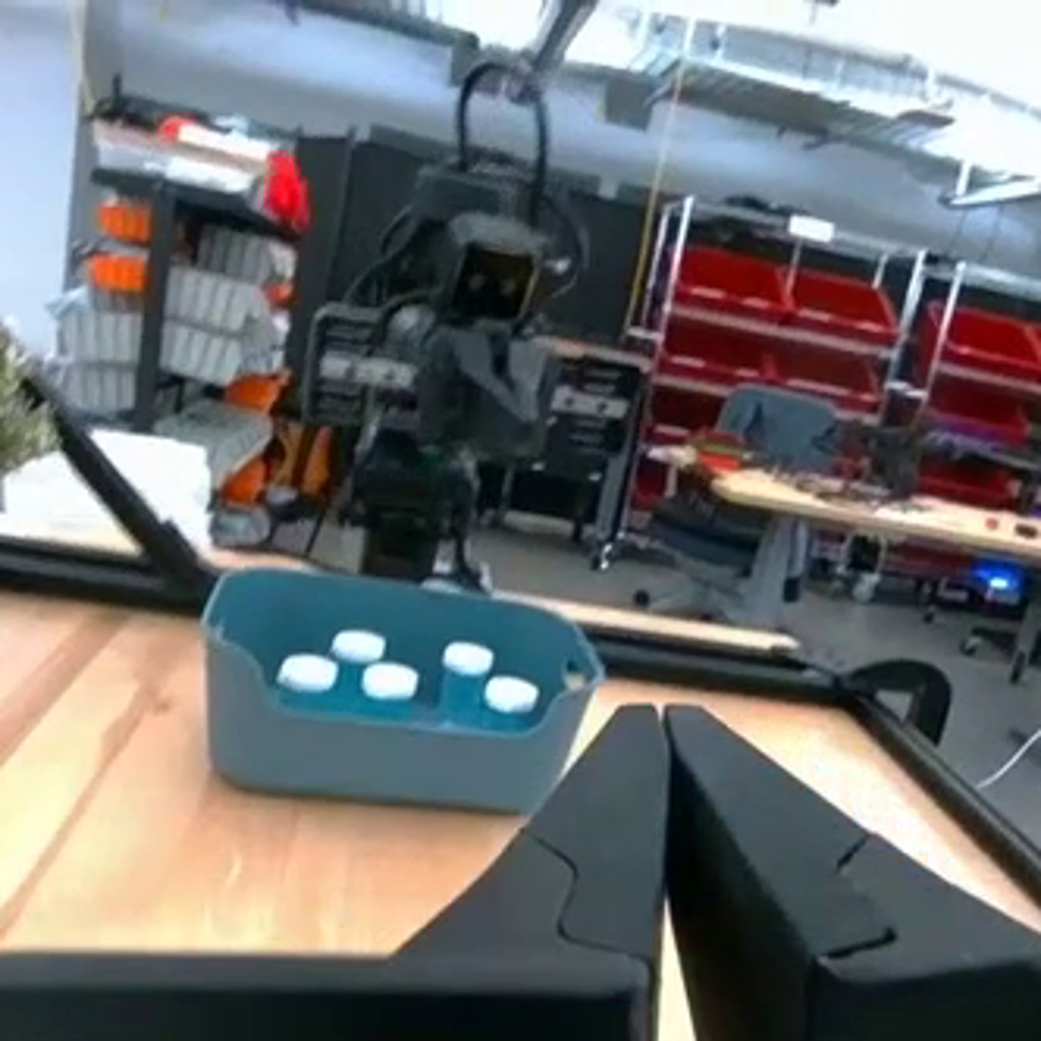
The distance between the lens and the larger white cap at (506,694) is 52.7 cm.
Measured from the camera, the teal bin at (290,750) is 48.8 cm away.
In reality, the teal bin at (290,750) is 18.3 cm wide.
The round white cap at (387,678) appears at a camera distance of 51.3 cm.
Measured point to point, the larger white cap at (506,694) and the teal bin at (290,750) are 11.2 cm apart.
